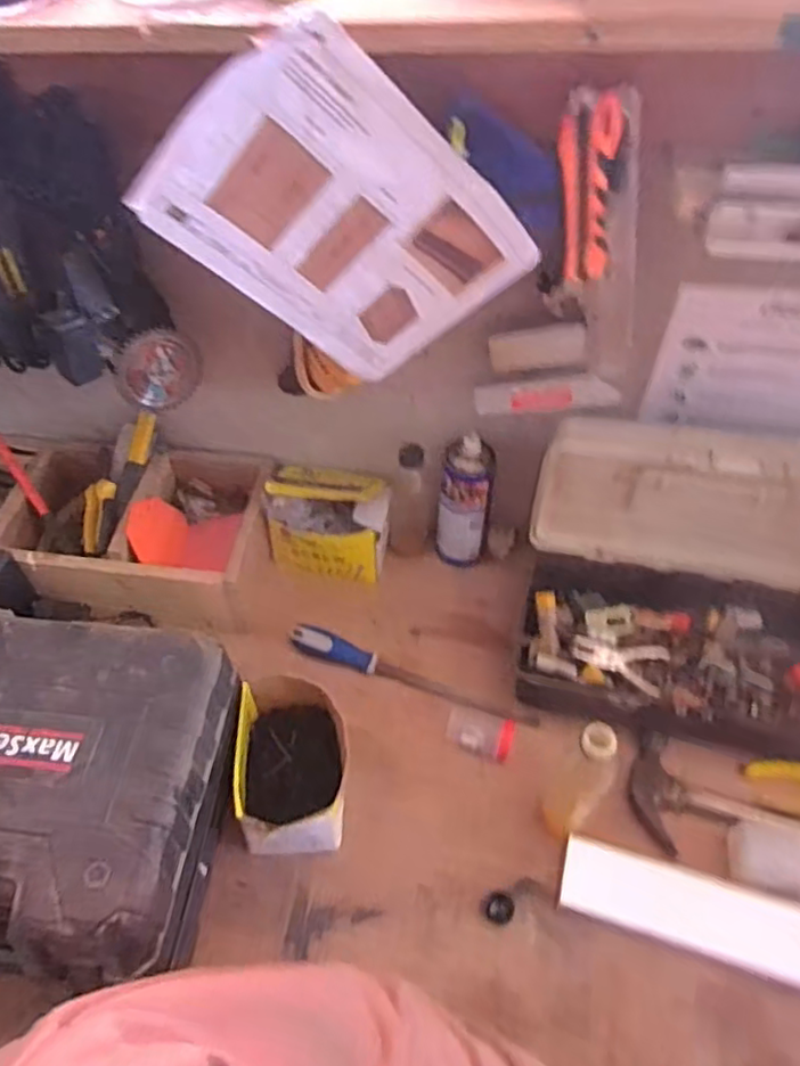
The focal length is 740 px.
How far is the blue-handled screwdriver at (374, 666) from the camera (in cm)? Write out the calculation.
Opposite edges: (289, 633), (538, 725)
Physical span across the view ≈ 31.8 cm
Span in pixels = √((538 − 289)² + (725 − 633)²) = 265 px
Depth = focal length × physical span / span in pixels = 740 × 31.8 / 265 = 88.8 cm
